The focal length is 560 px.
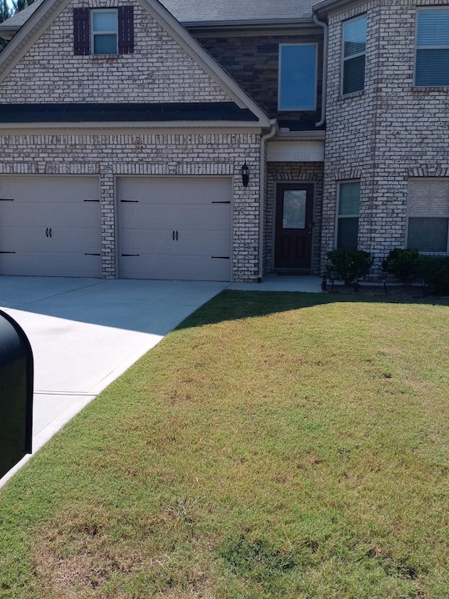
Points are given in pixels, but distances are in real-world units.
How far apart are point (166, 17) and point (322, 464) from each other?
11.5m

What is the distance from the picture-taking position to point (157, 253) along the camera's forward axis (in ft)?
42.5

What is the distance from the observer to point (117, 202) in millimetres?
12854

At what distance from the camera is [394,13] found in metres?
11.6

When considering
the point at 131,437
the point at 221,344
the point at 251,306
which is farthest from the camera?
the point at 251,306

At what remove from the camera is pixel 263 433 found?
403cm

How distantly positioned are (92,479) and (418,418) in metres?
2.50

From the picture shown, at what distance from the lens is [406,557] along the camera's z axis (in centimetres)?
263

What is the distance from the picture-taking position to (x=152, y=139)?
12.4 m

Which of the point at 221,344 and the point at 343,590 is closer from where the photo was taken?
the point at 343,590

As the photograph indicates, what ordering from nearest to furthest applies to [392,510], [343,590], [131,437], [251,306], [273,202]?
[343,590] < [392,510] < [131,437] < [251,306] < [273,202]

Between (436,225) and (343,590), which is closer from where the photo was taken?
(343,590)

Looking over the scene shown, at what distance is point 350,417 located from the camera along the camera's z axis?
4.29 m

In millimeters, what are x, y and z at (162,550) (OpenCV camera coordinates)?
(-300, 1203, 2691)

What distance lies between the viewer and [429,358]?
5.98m

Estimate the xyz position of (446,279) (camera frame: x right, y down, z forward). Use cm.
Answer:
(417, -37, 1050)

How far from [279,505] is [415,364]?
3148 millimetres

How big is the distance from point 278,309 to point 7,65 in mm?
9179

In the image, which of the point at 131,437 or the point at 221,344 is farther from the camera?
the point at 221,344

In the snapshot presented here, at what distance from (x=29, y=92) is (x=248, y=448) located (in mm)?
11979

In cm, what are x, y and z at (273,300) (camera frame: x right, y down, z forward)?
(84, 2, 954)

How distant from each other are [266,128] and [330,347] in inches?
280

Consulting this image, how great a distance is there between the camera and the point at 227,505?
306cm
